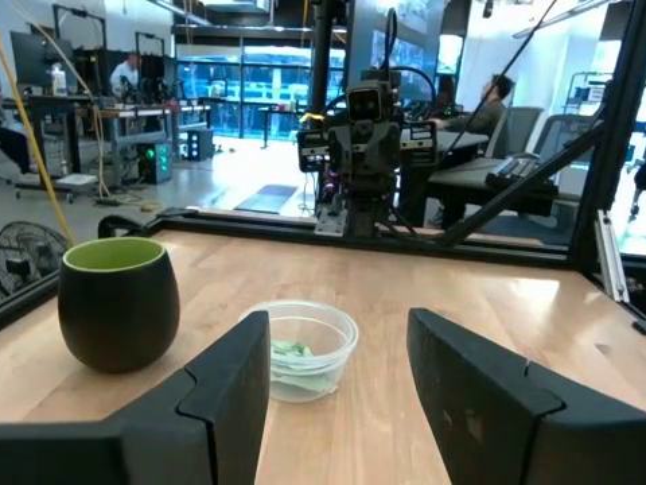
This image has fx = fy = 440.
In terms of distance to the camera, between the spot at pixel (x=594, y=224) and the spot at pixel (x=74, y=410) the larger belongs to the spot at pixel (x=594, y=224).
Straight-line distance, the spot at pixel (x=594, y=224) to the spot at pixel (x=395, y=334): 45.1 cm.
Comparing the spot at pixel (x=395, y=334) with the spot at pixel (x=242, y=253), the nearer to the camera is the spot at pixel (x=395, y=334).
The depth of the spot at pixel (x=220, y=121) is 534.5 cm.
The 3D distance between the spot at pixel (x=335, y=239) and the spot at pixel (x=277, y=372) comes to 45.6 cm.
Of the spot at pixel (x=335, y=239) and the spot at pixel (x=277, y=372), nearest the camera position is the spot at pixel (x=277, y=372).
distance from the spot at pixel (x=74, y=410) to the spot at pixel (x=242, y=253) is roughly 40.4 cm
